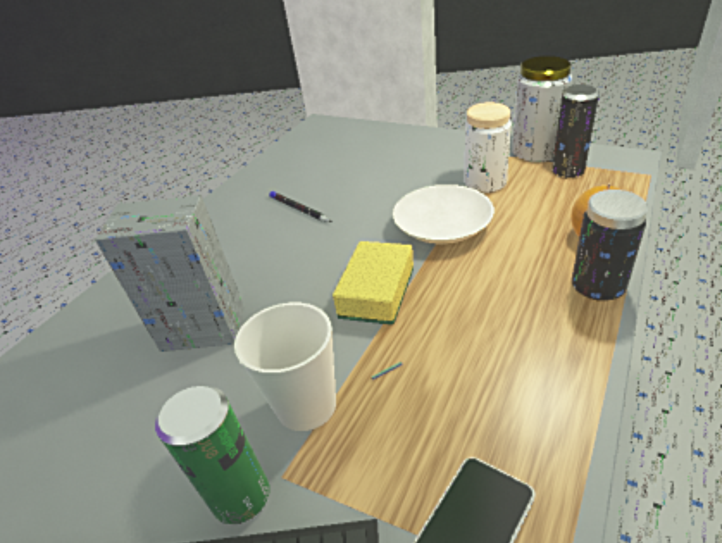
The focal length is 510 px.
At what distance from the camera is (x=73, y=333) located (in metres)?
0.680

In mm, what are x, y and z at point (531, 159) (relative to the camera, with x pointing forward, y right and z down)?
(871, 293, -190)

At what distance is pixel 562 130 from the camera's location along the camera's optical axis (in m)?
0.784

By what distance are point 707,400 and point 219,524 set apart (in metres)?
1.514

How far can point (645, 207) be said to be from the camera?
0.534m

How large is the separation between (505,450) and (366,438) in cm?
13.5

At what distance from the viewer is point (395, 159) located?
3.113 feet

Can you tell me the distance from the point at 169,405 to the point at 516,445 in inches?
12.02

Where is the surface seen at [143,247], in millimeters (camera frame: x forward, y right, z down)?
(537, -215, -23)

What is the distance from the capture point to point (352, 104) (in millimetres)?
2141

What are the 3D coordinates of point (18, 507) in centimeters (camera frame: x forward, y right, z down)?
(49.3, -31.8, 22.1)

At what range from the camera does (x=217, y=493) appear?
1.343 feet

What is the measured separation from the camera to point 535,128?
32.96 inches

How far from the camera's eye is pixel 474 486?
1.417 feet

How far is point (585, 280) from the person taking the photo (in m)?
0.590

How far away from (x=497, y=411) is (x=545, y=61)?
59.4cm
